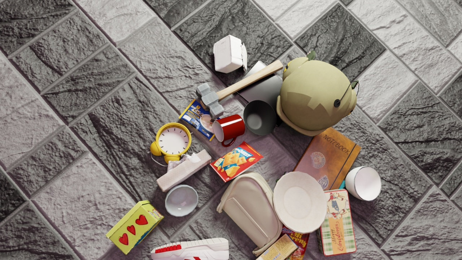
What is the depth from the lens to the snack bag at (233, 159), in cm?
107.3
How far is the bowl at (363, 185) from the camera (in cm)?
111.0
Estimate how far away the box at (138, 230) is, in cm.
94.5
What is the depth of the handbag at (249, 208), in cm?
106.6
